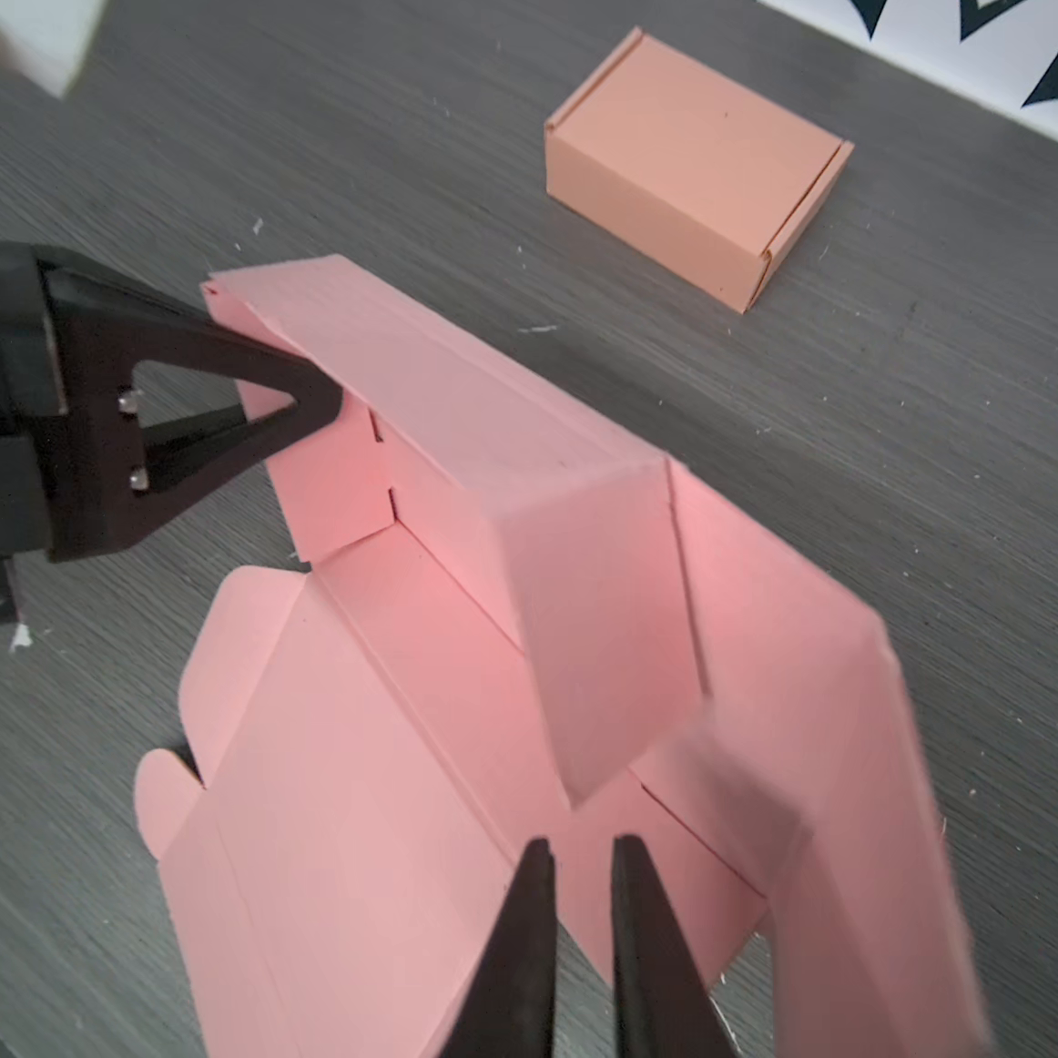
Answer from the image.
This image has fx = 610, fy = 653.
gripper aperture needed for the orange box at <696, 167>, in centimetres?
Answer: ~11.1 centimeters.
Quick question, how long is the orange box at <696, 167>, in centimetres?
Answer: ~15.7 centimeters.
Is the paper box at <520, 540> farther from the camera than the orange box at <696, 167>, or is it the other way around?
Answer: The orange box.
